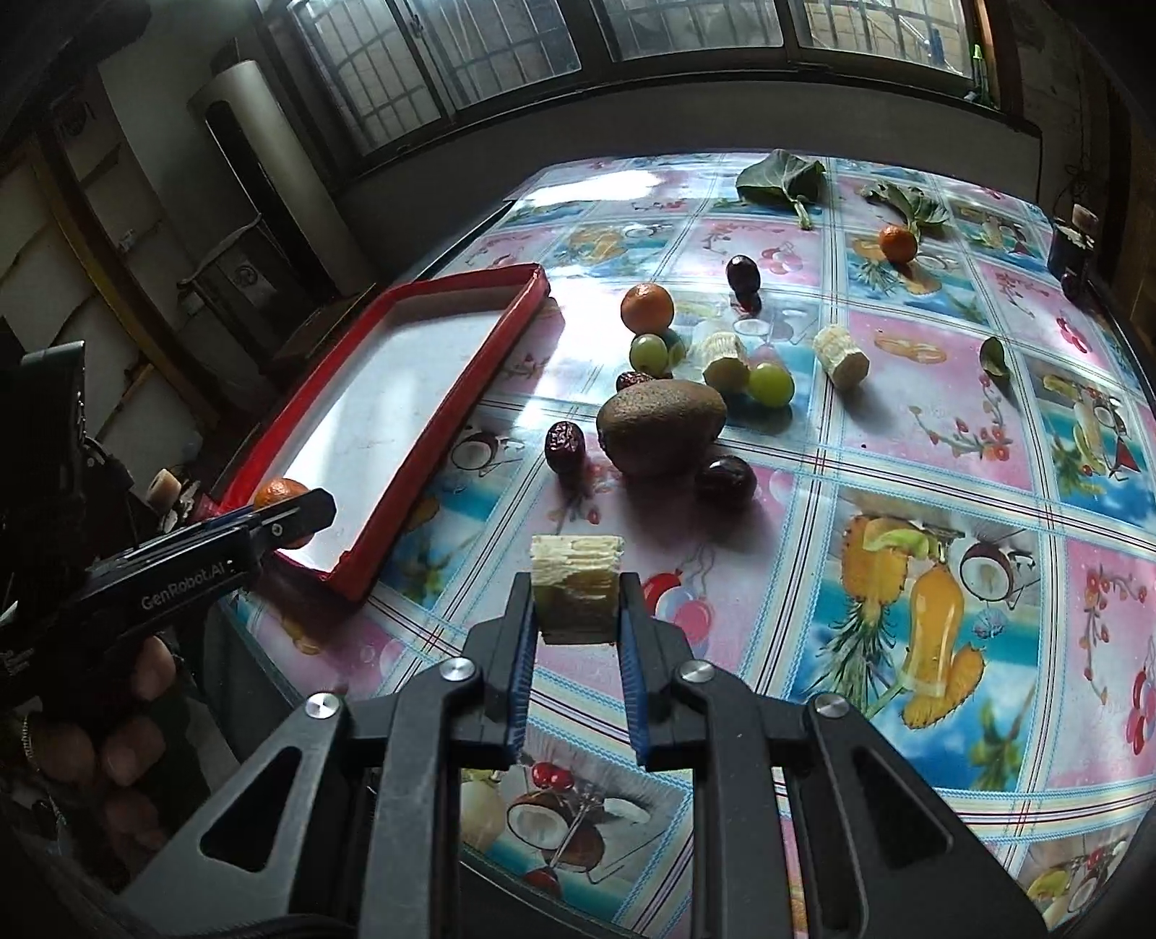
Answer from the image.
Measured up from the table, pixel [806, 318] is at 0mm.
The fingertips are 58mm off the table.
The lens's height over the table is 178mm.
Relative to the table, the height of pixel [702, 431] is 24mm.
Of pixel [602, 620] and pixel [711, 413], pixel [711, 413] is lower.
